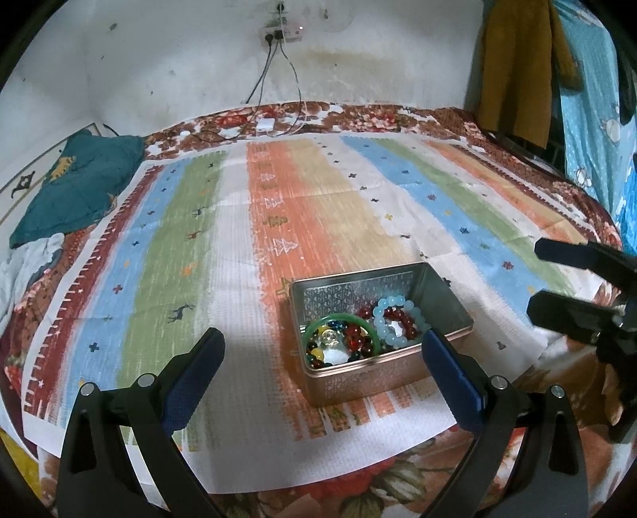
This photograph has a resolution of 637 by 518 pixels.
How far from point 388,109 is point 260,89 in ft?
2.020

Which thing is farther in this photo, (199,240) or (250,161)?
(250,161)

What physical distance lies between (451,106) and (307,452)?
1.635 m

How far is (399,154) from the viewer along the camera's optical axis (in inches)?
26.97

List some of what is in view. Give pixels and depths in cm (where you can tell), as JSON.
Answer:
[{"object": "open metal tin", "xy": [446, 295], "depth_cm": 20.4}, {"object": "teal pillow", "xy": [79, 187]}, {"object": "green bangle", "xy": [309, 331]}, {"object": "striped cloth", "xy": [191, 279], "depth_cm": 29.4}, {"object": "pale blue bead bracelet", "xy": [384, 331]}]

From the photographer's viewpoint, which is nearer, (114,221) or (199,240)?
(199,240)

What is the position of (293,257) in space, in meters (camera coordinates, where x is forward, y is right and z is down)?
(0.335, -0.041, -0.009)

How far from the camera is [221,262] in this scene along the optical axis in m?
0.320

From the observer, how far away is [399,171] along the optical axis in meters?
0.568

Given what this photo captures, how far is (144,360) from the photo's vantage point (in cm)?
20.0

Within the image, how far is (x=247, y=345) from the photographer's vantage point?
9.05 inches

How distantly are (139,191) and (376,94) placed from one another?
3.704ft

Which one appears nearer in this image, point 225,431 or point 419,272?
point 225,431

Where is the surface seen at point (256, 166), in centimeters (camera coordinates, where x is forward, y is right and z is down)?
(58.0, -17.0, -25.0)

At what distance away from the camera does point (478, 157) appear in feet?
2.619

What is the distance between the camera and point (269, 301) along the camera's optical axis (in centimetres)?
27.6

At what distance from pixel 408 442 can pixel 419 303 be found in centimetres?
14.7

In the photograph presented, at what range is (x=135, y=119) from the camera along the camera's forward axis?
758mm
